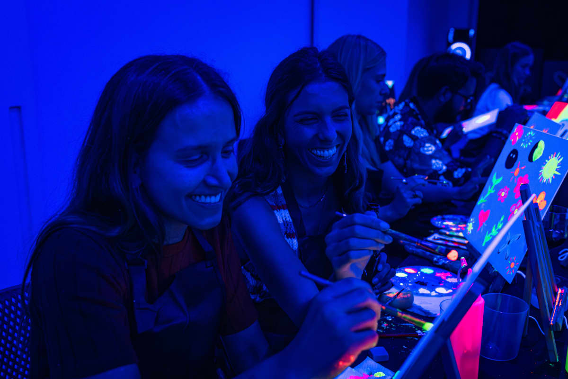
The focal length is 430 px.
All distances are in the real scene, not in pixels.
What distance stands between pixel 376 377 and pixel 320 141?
685mm

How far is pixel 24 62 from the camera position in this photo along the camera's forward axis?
2.02 metres

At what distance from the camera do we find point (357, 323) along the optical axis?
0.67m

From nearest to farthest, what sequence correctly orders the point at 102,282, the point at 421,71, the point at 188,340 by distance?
the point at 102,282 < the point at 188,340 < the point at 421,71

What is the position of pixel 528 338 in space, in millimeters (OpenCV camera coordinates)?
(605, 367, 1056)

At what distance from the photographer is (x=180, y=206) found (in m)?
0.85

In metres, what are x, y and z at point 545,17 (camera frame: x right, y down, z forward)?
(4.59, -3.01, 7.49)

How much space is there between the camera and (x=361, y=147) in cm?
216

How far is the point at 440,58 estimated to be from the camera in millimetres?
2895

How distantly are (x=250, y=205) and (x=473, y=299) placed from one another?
835 mm

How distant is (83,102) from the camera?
2.32m

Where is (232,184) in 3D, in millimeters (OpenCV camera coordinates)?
(-163, -14, 1350)

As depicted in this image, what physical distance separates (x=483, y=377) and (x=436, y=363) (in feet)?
0.32

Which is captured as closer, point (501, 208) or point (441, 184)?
point (501, 208)

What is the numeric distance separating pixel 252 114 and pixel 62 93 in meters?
1.53

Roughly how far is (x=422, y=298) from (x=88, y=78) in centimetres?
206

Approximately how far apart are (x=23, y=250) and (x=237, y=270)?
5.16 ft

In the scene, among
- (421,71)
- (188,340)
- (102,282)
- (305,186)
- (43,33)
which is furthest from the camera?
(421,71)

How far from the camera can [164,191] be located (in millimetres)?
833

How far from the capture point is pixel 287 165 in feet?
4.69

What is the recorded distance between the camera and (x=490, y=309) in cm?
96

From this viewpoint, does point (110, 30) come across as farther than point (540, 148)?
Yes
